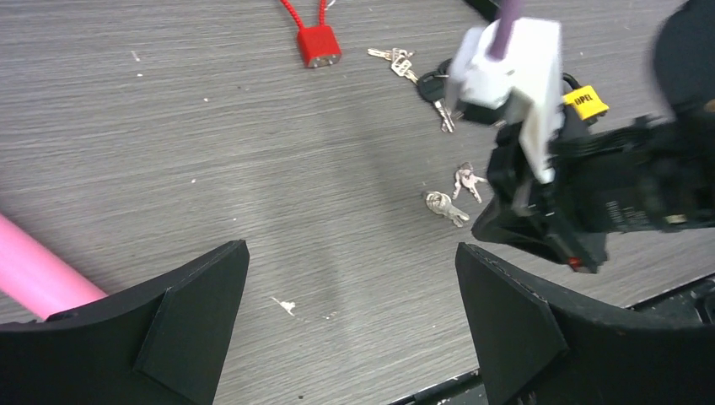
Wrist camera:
Q: What is the forward (approach-axis) distance from the jaw tips to the pink cylinder (centimetres)? Roughly is fine. Spell it out.
A: Three centimetres
Q: How far does the key at [430, 84] sit from the gripper fingertips (centimetres)? Roughly is fine. Spell it out.
A: Twenty-seven centimetres
Q: The pink cylinder sideways from the fingers: how far (centimetres)? Roughly is fine. Spell it out.
A: Twenty centimetres left
